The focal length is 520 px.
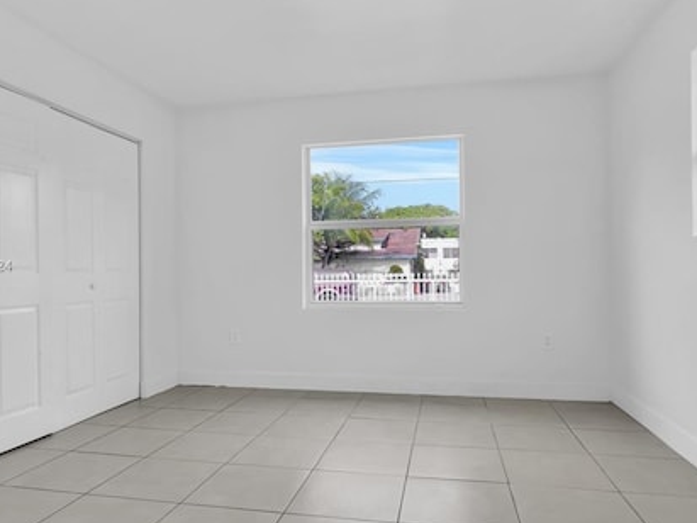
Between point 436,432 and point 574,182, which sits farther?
point 574,182

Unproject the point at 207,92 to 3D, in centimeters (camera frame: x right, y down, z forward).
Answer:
(-120, -143, 437)

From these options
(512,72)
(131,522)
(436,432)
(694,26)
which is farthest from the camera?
(512,72)

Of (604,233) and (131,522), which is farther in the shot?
(604,233)

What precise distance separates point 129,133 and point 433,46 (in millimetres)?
2429

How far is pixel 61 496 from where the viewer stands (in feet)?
7.69

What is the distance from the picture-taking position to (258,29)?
325cm

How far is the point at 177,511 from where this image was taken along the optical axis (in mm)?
2196

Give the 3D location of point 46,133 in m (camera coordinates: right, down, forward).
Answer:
(-1.94, -0.82, 3.27)

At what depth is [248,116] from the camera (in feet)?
15.3

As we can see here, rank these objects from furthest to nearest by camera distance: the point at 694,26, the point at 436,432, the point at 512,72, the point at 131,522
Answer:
the point at 512,72 > the point at 436,432 > the point at 694,26 > the point at 131,522

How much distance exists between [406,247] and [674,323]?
208 cm

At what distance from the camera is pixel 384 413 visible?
3744 mm

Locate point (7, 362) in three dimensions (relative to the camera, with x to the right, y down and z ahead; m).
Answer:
(-1.98, 0.59, 2.94)

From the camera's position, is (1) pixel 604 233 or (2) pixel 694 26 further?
(1) pixel 604 233

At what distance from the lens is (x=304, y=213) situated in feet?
15.1

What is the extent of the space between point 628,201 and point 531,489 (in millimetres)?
2253

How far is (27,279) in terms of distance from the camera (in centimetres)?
308

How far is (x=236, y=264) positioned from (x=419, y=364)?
1842 millimetres

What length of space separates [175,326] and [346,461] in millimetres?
2514

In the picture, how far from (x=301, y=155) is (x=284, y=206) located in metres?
0.47

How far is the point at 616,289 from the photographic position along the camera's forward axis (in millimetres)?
3949

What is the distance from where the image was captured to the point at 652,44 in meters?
3.28
